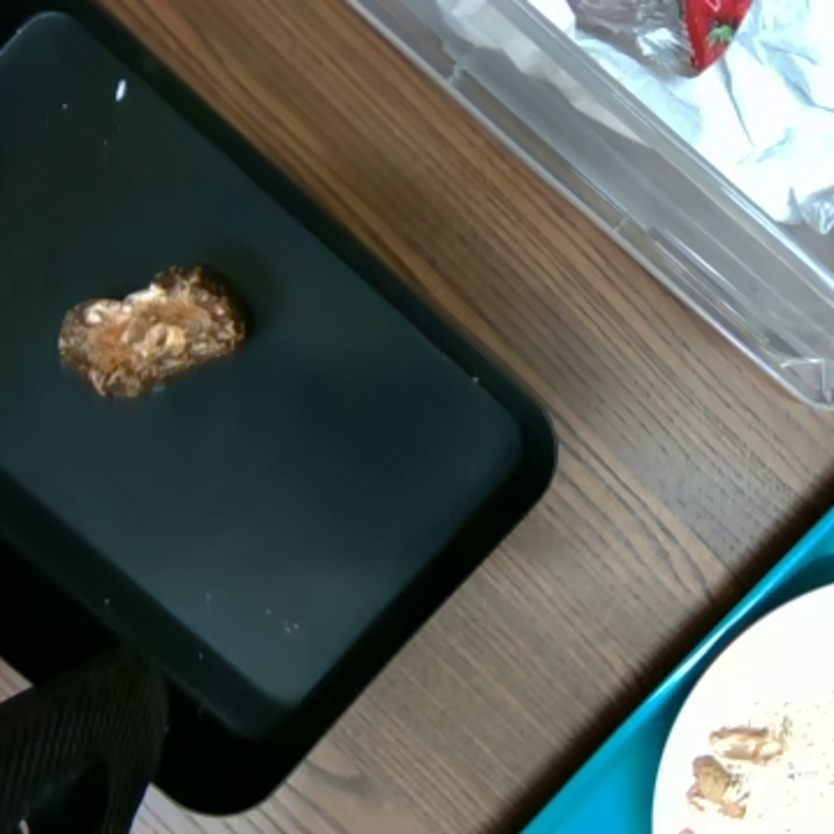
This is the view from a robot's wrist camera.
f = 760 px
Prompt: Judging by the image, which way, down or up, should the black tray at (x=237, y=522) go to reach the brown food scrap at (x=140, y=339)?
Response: up

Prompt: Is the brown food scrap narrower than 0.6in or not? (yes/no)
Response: no

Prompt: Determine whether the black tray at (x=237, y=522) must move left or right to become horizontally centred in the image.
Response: right

